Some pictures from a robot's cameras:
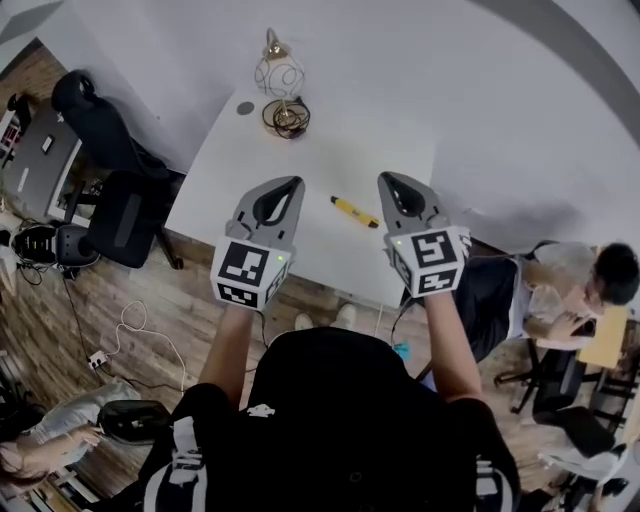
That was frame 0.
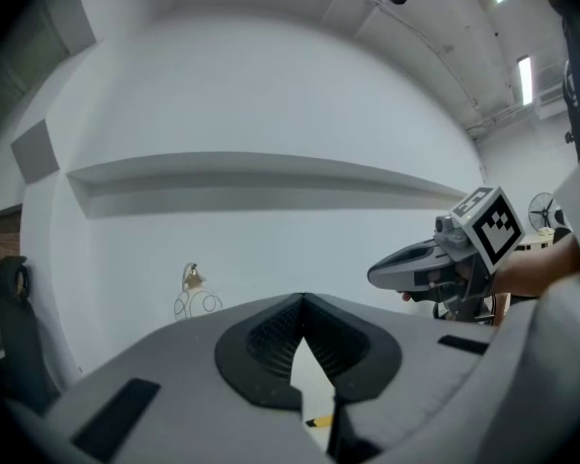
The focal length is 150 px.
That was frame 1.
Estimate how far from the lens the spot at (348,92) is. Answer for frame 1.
around 21.8 inches
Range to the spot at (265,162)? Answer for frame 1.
around 19.6 inches
